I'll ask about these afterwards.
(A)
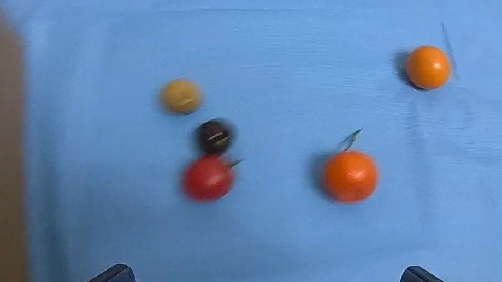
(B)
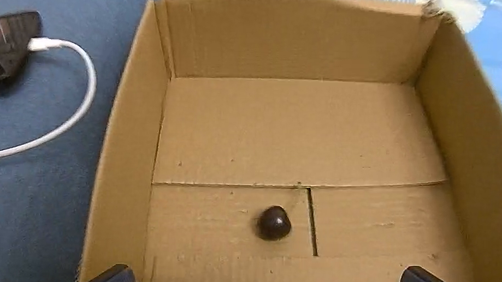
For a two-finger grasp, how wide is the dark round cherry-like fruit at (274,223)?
26 mm
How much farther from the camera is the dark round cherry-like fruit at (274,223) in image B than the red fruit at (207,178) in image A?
41 mm
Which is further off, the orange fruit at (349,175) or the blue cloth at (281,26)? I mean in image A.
The blue cloth
